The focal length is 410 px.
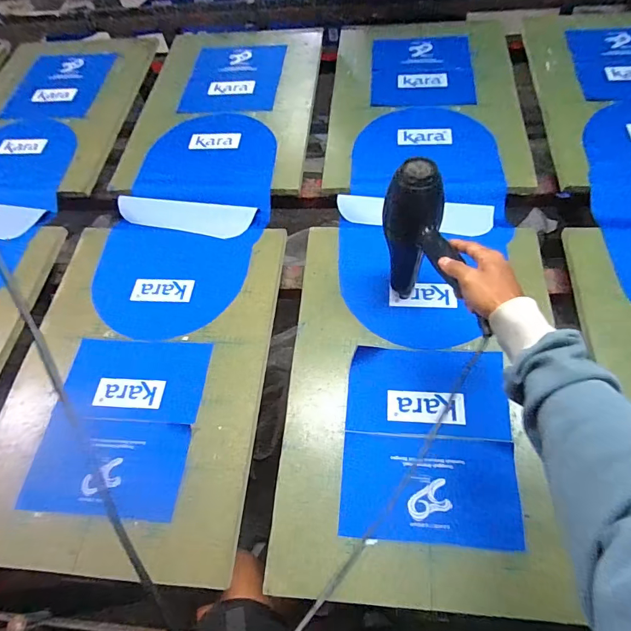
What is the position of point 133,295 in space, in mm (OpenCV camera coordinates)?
(-354, -36, 825)

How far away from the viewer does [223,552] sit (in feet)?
1.910

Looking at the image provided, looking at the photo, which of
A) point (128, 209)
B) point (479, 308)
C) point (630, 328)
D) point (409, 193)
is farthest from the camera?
point (128, 209)

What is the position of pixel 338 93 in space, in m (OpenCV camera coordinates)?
(0.060, -0.552, 1.058)

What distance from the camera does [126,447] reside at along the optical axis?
0.674 m

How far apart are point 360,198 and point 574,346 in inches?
21.89

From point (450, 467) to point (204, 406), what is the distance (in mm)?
402

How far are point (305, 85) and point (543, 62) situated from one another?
59.1 cm

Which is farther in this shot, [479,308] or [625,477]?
[479,308]

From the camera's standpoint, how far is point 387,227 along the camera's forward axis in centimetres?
61.3

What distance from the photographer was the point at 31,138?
1.110 m

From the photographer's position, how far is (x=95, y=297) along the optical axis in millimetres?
827

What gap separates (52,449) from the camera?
68.5 centimetres

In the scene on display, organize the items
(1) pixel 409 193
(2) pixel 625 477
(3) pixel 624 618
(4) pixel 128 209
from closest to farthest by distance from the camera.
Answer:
(3) pixel 624 618 < (2) pixel 625 477 < (1) pixel 409 193 < (4) pixel 128 209

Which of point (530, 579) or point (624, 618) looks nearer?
point (624, 618)

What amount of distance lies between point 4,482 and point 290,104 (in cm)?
98.3

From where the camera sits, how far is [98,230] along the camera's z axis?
0.910m

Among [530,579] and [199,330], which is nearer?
[530,579]

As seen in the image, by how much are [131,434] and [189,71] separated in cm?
97.7

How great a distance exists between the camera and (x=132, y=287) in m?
0.837

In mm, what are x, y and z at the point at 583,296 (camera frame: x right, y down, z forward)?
(467, -31, 697)

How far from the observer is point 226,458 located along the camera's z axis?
2.111 feet

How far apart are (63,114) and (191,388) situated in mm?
919
